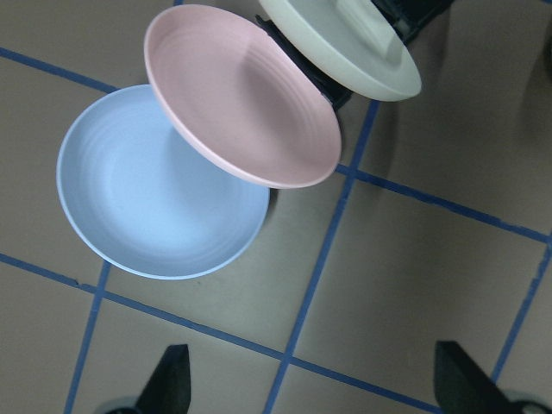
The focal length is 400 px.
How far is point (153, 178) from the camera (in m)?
0.428
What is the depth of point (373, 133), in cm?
44.9
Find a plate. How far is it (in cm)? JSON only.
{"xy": [158, 210], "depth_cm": 42.6}
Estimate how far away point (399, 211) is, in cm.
45.9
